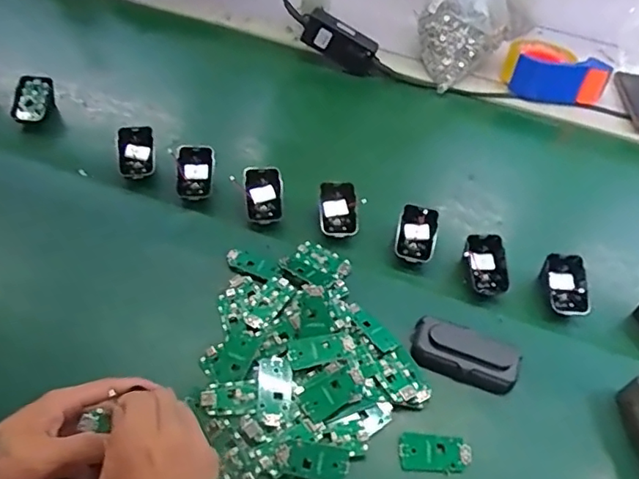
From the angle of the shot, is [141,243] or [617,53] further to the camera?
[617,53]

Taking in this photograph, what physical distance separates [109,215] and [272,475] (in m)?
0.386

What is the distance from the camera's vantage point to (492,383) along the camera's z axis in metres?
0.550

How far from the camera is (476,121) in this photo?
2.941 ft

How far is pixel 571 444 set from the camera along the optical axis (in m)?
0.534

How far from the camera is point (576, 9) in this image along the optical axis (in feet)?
3.628

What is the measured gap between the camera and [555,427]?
0.540 m

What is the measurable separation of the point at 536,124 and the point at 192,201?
56.5 centimetres

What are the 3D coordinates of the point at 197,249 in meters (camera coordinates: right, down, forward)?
(-0.145, 0.012, 0.663)

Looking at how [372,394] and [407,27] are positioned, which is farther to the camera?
[407,27]

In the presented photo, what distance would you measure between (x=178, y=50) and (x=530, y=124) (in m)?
0.591

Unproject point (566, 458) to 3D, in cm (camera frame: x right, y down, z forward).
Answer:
(23.4, 20.8, 53.0)

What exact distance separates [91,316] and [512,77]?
28.27 inches

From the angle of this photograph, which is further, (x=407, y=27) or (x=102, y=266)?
(x=407, y=27)

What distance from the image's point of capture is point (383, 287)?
24.54 inches

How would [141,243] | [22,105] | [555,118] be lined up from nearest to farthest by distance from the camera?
1. [141,243]
2. [22,105]
3. [555,118]

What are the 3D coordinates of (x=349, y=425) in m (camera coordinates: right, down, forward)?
(0.028, 0.172, 0.517)

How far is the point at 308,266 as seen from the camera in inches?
24.63

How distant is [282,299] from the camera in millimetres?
583

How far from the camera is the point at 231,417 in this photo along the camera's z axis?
51.2 cm

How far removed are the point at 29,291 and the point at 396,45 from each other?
0.773 meters

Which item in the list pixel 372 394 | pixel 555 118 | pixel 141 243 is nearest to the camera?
pixel 372 394

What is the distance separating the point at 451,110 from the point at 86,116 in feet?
1.863
